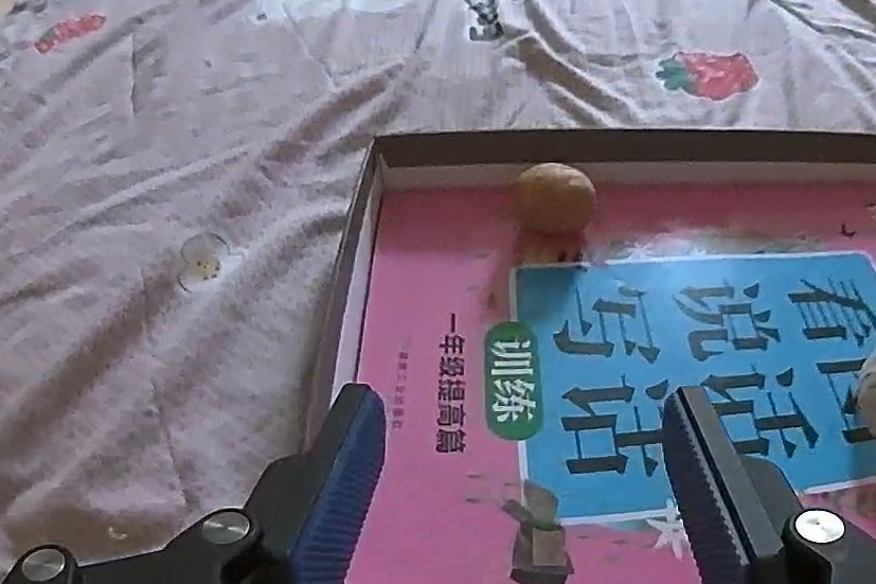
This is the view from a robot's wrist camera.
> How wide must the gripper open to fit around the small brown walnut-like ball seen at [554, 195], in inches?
About 1.3 inches
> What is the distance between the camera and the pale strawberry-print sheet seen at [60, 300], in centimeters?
About 23.6 centimeters
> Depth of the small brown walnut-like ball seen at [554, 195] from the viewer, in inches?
About 10.9 inches
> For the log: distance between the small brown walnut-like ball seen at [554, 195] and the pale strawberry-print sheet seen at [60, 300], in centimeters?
About 22.7 centimeters
